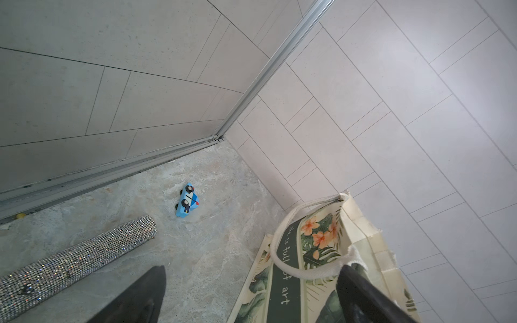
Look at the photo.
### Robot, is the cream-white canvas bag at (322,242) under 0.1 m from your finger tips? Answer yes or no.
No

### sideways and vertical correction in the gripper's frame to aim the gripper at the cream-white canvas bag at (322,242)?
Right 0.116 m, then down 0.148 m

